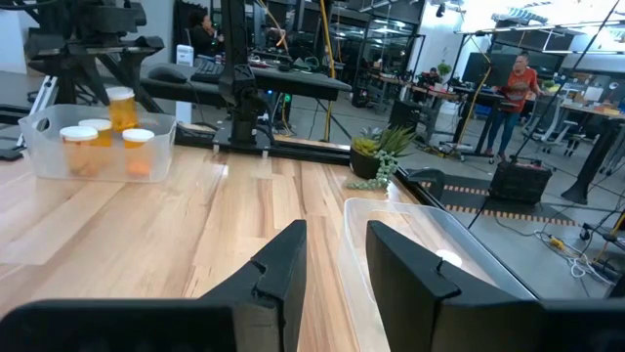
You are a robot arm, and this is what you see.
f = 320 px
- lens-to-surface at <510, 183> distance: 3.1 metres
- the surface at <78, 49> distance from the surface at <510, 183>: 3.5 metres
- camera range to the surface at <462, 147>: 4.1 metres
- range to the surface at <284, 182>: 0.6 metres
- closer to viewer the surface at <78, 49> vs the surface at <459, 129>: The surface at <78, 49>
- camera range to the surface at <605, 238>: 2.5 metres
